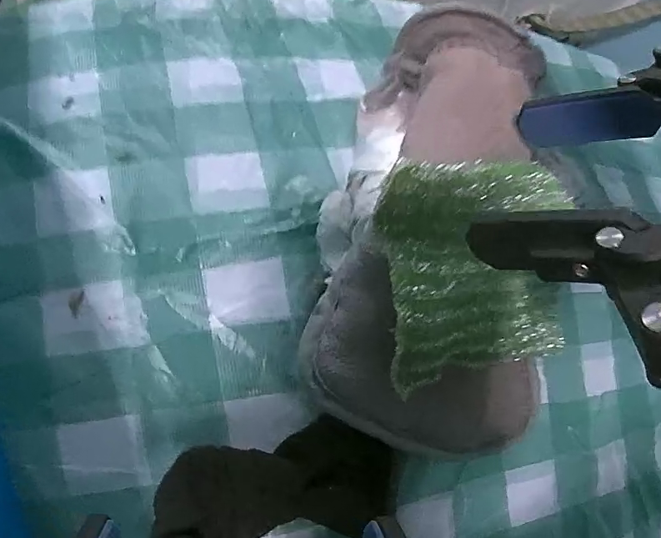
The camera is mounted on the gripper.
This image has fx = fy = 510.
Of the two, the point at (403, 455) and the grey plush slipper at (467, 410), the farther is the point at (403, 455).
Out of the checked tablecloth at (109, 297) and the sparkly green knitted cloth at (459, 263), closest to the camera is the sparkly green knitted cloth.
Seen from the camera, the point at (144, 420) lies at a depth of 18.8 centimeters.
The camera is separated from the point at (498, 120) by 19.0 centimeters.
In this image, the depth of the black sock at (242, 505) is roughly 16.4 centimeters.
